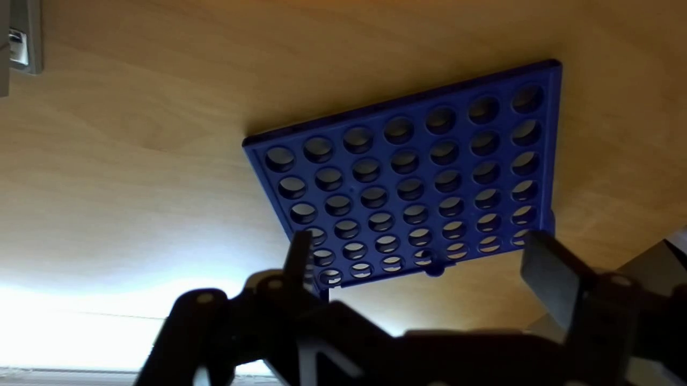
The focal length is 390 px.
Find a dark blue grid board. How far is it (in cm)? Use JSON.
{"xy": [487, 116], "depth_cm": 32.6}
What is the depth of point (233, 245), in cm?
46.8
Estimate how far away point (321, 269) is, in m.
0.441
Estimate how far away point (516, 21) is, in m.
0.277
